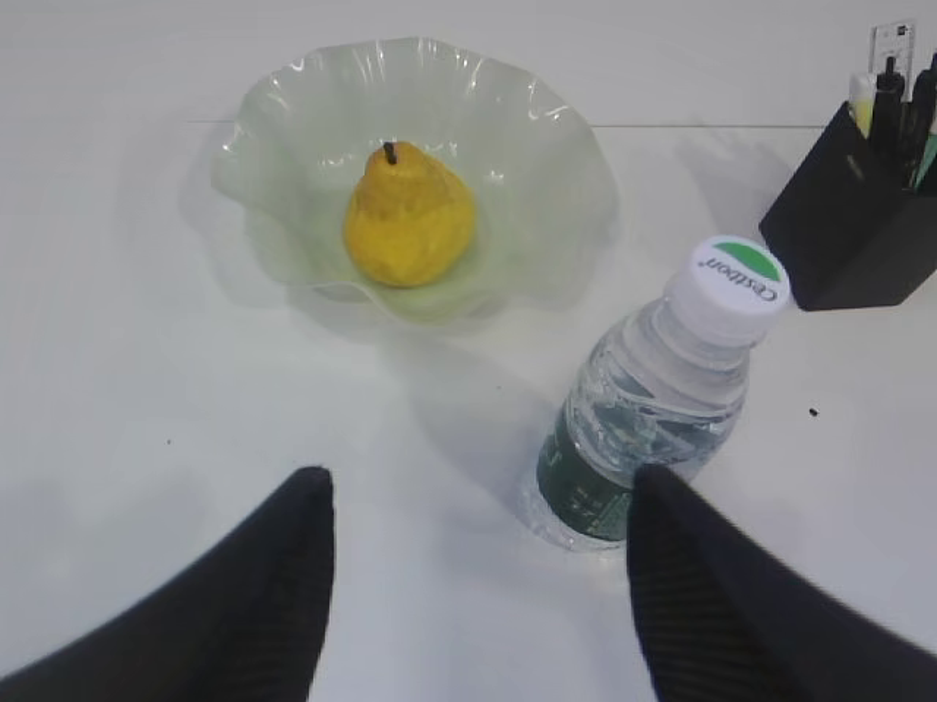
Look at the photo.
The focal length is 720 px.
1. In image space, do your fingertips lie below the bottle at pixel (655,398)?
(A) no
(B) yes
B
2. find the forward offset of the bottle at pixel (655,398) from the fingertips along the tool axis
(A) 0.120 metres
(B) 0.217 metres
A
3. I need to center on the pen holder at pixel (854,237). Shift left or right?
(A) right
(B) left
A
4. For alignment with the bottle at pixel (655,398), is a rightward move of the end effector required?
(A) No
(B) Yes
B
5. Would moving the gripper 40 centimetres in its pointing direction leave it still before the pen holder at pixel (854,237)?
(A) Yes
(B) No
B
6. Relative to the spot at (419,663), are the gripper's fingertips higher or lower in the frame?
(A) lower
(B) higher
B
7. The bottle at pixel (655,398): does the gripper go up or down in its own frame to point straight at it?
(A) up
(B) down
B
